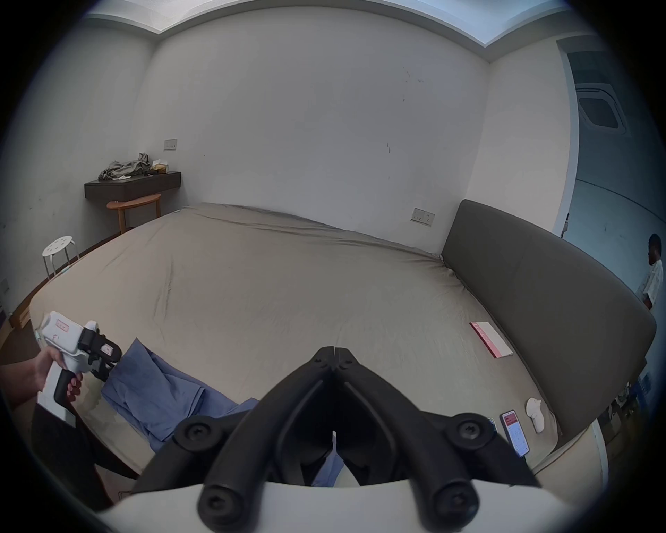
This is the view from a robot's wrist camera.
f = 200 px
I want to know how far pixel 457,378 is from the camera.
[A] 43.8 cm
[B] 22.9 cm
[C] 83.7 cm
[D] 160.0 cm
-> [A]
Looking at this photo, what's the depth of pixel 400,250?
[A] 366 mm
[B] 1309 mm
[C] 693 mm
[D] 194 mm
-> [B]
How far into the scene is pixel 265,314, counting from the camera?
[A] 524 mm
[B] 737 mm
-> [A]
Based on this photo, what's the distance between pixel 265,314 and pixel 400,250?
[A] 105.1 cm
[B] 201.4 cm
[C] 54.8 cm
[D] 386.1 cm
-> [A]
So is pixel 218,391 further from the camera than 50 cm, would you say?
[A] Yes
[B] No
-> [B]
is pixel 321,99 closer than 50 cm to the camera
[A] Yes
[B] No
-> [B]
